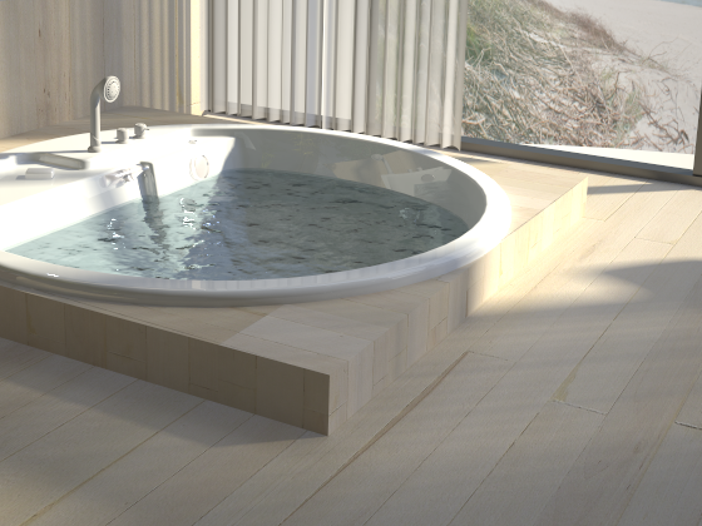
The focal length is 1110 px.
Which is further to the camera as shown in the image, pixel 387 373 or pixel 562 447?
pixel 387 373

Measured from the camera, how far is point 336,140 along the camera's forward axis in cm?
374

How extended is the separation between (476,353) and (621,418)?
14.9 inches

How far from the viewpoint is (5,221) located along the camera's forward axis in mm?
3007

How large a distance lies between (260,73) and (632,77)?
10.1 meters

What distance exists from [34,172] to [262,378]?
140cm

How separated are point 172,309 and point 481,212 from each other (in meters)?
1.07

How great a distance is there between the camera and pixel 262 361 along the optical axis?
2.17 m

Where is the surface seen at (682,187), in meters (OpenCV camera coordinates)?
(1.14, -0.26, 3.84)

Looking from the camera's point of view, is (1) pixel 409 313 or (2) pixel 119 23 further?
(2) pixel 119 23

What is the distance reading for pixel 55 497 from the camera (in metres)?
1.91

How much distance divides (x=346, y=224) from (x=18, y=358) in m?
1.16

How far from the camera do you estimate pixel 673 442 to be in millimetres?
2162

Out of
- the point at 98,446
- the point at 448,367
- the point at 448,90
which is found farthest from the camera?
the point at 448,90

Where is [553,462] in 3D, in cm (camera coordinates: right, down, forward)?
(37, 36, 208)

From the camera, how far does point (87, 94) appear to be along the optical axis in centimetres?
403

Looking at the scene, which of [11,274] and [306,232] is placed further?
[306,232]

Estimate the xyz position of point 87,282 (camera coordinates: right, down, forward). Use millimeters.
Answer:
(-569, 41, 2406)

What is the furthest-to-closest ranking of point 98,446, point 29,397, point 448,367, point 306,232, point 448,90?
1. point 448,90
2. point 306,232
3. point 448,367
4. point 29,397
5. point 98,446

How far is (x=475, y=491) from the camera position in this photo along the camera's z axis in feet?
6.49

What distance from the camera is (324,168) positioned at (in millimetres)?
3770

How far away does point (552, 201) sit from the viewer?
3.20 m

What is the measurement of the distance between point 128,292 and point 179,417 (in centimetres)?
34
